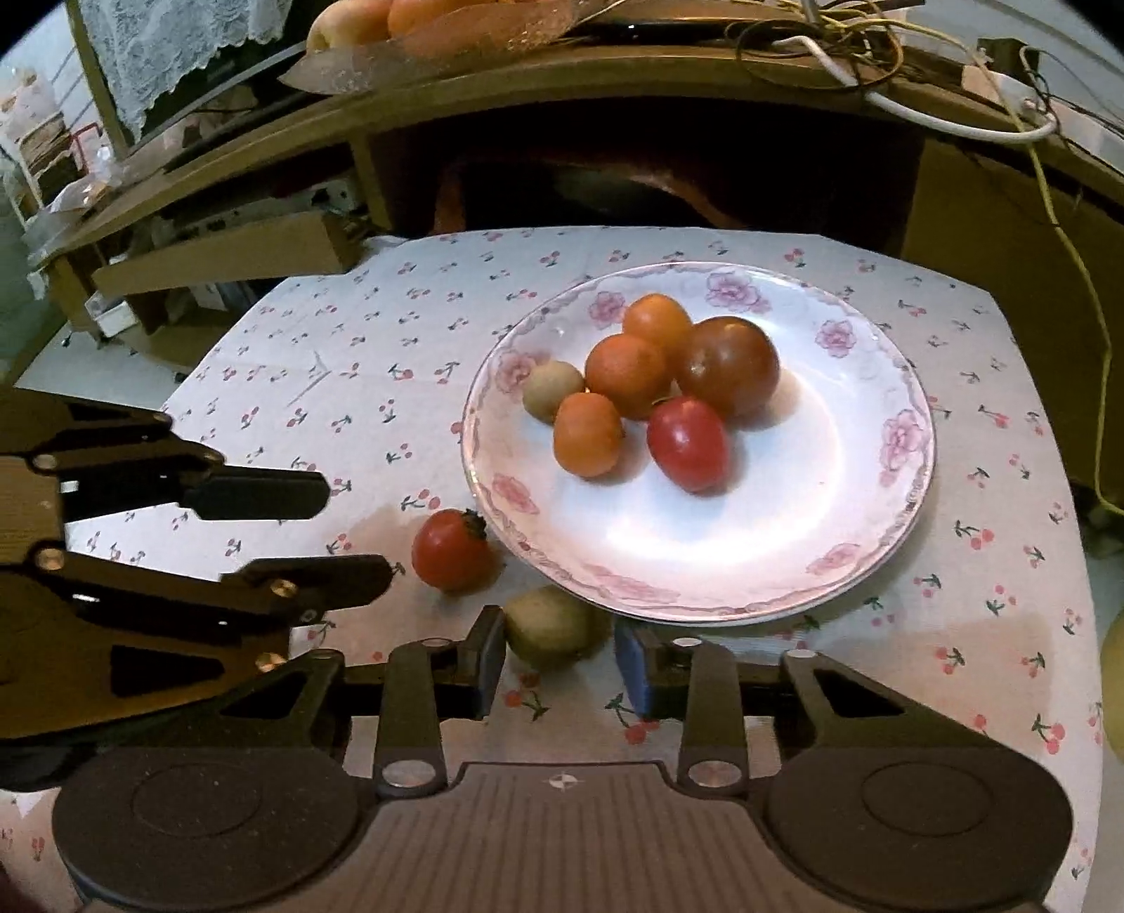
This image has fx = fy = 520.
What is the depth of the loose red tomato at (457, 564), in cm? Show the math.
Real size ≈ 3.3 cm
Opposite edges: (434, 512), (470, 593)
Size in the image = √((470 - 434)² + (593 - 512)²) = 89 px
Distance from the camera = focal length × real size / size in the image = 520 × 3.3 / 89 = 19.3 cm
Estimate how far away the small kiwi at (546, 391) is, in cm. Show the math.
Real size ≈ 2.7 cm
Opposite edges: (527, 412), (572, 364)
Size in the image = √((572 - 527)² + (412 - 364)²) = 66 px
Distance from the camera = focal length × real size / size in the image = 520 × 2.7 / 66 = 21.3 cm
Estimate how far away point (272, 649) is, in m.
0.107
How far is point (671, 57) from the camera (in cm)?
21.5
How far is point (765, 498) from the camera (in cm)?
18.4
